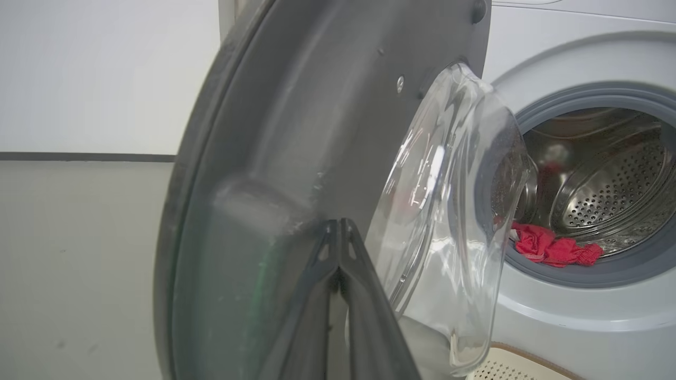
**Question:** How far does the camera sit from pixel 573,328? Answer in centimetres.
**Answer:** 45.4 cm

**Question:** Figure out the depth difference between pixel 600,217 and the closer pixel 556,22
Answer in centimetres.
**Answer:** 31.4 cm

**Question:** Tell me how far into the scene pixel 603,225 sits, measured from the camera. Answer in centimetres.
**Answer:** 64.6 cm

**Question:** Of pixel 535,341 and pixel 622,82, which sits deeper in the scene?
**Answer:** pixel 535,341

